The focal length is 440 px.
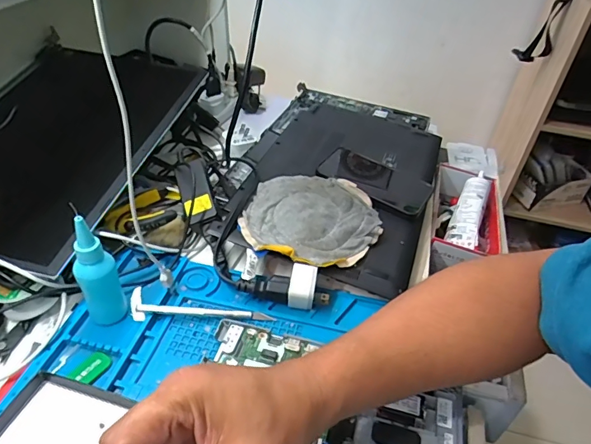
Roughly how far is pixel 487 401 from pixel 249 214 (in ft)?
1.059

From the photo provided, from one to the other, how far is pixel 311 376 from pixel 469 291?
14.3cm

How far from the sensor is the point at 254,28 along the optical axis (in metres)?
0.465

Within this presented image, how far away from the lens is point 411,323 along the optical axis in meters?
0.325

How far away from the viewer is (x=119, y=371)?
1.314 ft

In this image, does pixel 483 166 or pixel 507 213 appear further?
pixel 507 213

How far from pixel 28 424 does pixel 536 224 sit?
1286mm

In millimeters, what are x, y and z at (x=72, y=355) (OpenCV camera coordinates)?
(-206, 124, 410)

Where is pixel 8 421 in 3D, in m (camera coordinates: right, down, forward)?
(-0.227, 0.158, 0.353)

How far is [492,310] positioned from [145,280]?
35.0 centimetres

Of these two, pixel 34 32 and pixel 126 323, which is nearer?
pixel 126 323

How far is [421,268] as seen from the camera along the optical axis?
572 mm

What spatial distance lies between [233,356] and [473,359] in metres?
0.212

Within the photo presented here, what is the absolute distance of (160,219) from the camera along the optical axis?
502mm

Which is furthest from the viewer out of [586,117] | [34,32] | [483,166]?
[586,117]

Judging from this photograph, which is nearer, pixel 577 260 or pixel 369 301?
pixel 577 260

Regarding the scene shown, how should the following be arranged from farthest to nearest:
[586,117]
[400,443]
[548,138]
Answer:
[548,138]
[586,117]
[400,443]

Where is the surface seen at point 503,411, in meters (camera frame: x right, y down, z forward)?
(0.212, 0.192, 0.436)

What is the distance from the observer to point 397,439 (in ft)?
1.181

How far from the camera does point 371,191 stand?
1.936 ft

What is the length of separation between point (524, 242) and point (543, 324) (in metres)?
1.085

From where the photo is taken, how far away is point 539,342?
1.123ft

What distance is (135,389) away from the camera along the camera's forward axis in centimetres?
38.7
